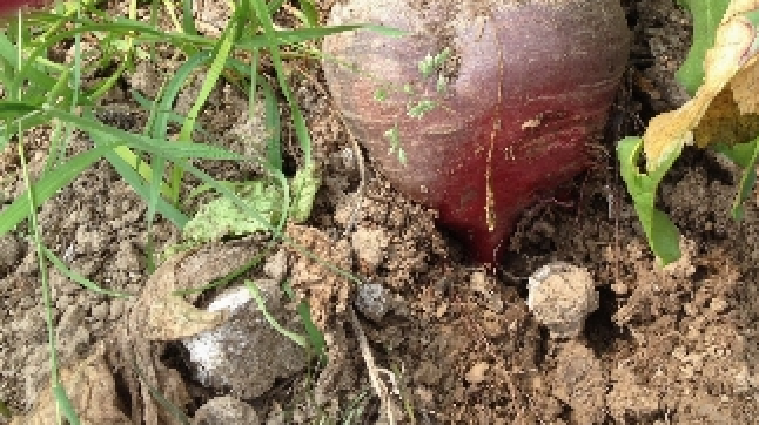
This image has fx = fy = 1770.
The pebble near column 562, row 299 — how wide is it in reality? A rough figure will do.
roughly 2 cm
What width must the gripper clear to close on the small stone near column 245, row 346? A rough figure will do.
roughly 3 cm
Measure the straight-line distance from the pebble near column 562, row 299 to the beetroot near column 480, row 83. A rough figure will do.
roughly 7 cm
